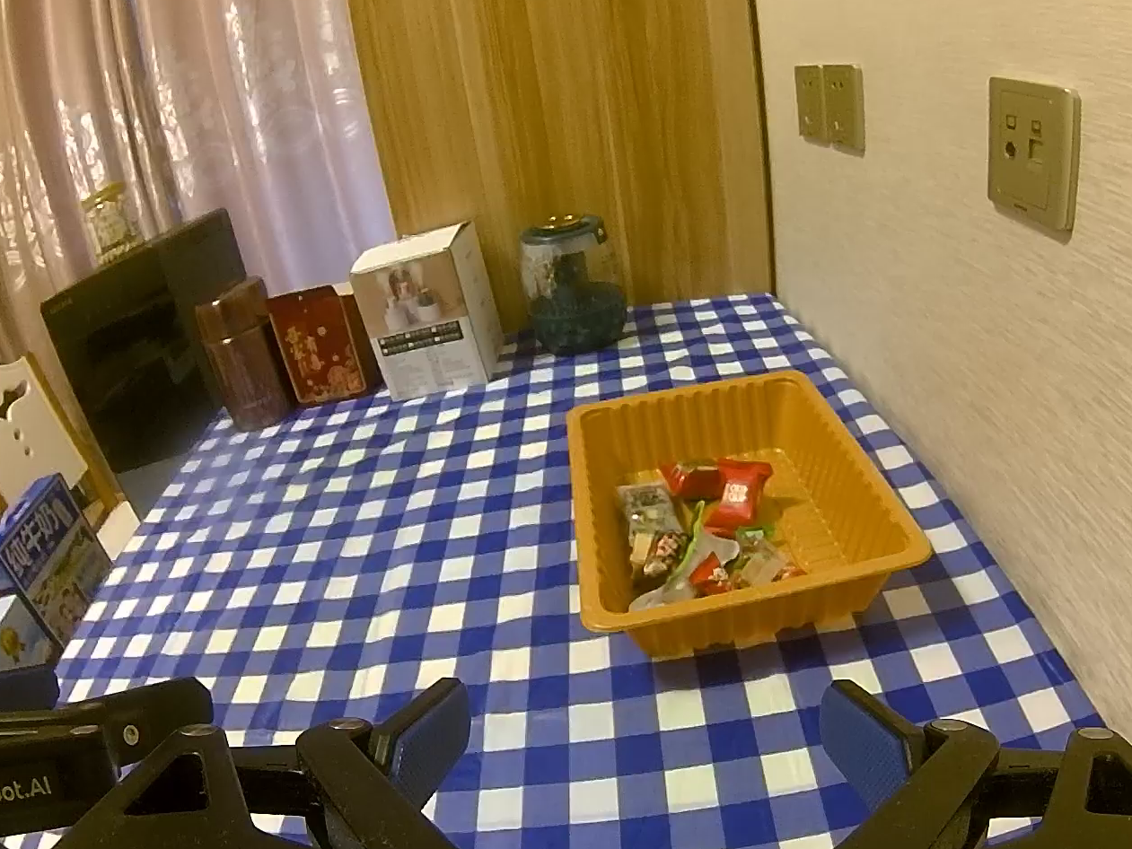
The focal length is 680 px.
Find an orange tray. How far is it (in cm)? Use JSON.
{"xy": [844, 525], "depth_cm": 48.7}
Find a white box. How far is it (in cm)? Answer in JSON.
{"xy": [420, 290], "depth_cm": 72.7}
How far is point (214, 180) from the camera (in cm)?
140.5
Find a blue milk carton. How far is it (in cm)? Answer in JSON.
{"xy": [61, 553], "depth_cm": 85.0}
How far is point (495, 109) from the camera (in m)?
0.731
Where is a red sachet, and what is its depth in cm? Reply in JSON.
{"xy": [744, 480], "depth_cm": 51.5}
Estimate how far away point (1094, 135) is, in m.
0.249
